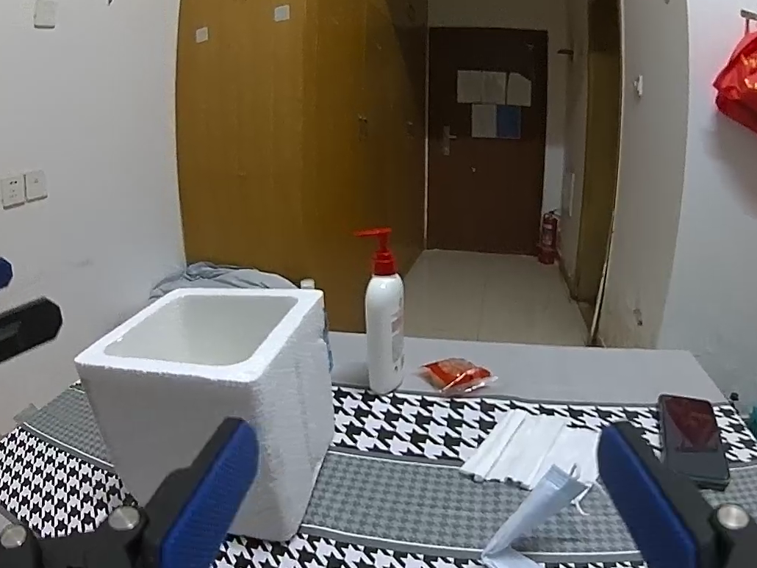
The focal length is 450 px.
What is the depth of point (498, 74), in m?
3.526
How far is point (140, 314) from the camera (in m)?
0.362
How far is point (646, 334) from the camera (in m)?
1.512
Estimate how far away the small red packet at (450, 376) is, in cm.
56.1
